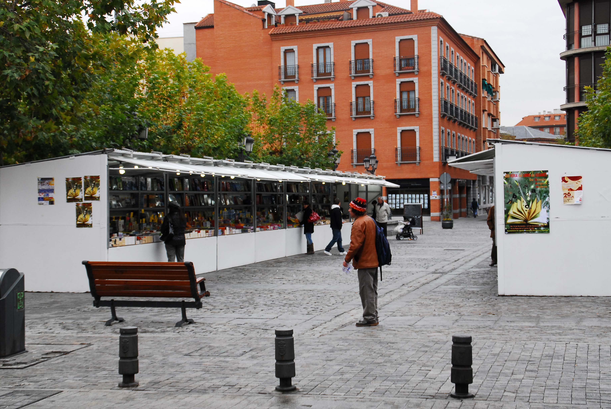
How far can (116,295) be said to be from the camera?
32.7ft

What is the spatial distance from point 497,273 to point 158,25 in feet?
29.1

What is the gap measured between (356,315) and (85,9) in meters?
8.37

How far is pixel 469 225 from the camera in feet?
147

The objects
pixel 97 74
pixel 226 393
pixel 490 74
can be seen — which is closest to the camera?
pixel 226 393

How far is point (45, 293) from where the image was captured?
1365cm

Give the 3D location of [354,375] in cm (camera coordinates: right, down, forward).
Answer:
(47, 163, 677)

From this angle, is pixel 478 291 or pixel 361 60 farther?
pixel 361 60

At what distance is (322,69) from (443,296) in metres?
44.1

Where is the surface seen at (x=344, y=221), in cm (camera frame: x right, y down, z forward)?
(146, 61, 2634)

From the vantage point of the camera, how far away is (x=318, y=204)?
82.3 feet

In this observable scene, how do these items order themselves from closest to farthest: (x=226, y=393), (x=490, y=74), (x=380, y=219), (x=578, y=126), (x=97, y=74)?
(x=226, y=393) < (x=97, y=74) < (x=380, y=219) < (x=578, y=126) < (x=490, y=74)

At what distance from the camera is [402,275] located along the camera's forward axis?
52.2 ft

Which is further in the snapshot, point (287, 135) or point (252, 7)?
point (252, 7)

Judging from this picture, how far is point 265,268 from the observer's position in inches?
708

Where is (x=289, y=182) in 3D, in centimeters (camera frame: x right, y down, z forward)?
(-52, -69, 2258)

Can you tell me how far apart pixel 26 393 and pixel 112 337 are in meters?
2.62

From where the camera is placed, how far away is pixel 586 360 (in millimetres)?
7121

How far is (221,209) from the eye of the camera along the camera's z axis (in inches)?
725

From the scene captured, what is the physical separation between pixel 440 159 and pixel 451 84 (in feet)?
25.7

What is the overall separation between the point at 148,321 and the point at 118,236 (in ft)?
14.1

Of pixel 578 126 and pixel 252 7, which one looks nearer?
pixel 578 126

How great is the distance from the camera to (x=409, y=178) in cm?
5367
